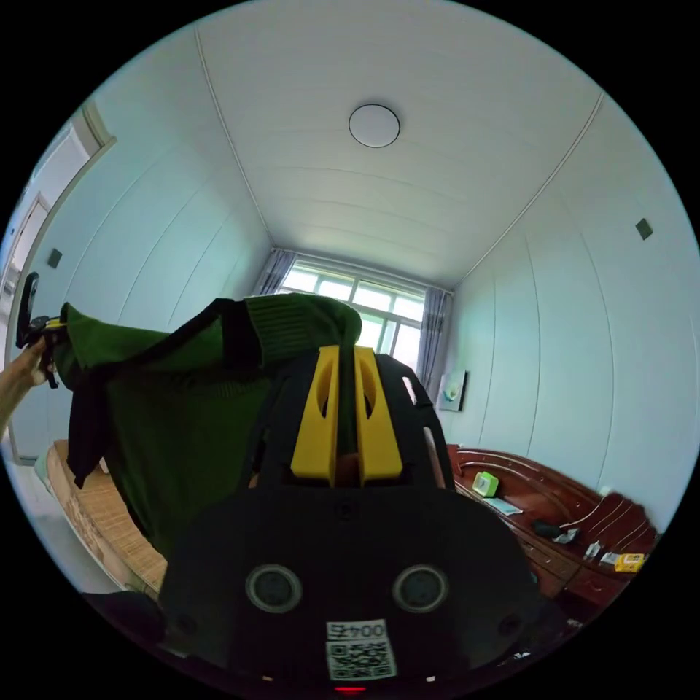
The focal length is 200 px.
[request] Along the viewing direction, how far away is the spot at (370,493)?
Options: 1.9 inches | 1.2 inches
[reply] 1.9 inches
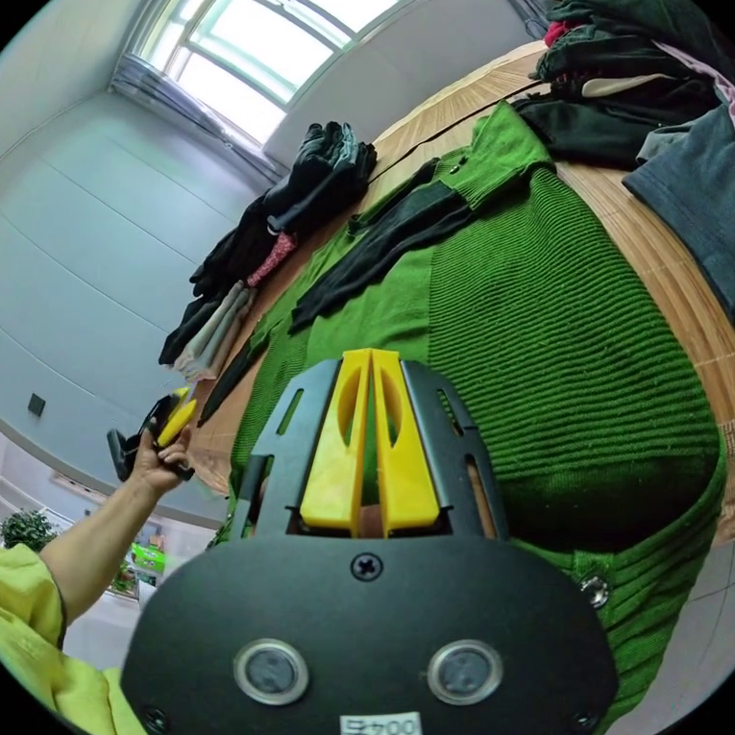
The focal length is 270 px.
[request] Along the viewing direction, how far away is the spot at (454,299)?
Options: 10.3 inches | 21.1 inches
[reply] 10.3 inches
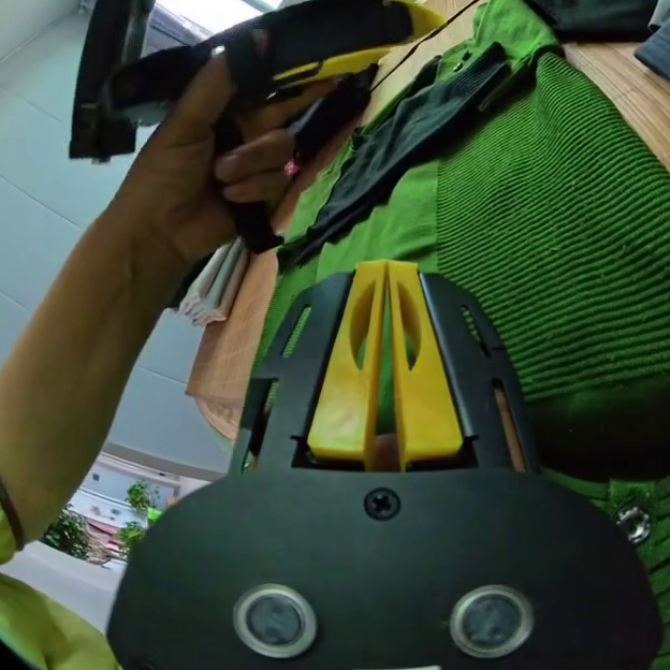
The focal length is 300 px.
[request] Along the viewing direction, how far away is the spot at (591,129)?
Options: 4.9 inches | 22.6 inches | 10.5 inches
[reply] 4.9 inches
